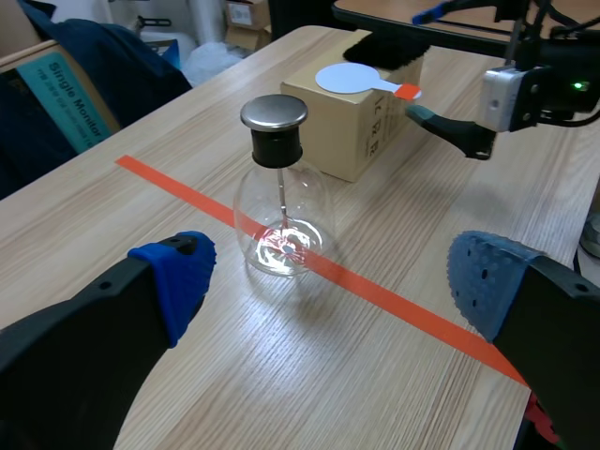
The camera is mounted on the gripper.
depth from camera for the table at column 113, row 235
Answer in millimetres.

407

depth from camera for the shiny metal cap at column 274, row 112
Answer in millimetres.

263

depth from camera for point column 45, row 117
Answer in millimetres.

525

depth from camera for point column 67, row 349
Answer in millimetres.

67

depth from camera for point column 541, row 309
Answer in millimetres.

84

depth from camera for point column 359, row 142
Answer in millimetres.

401

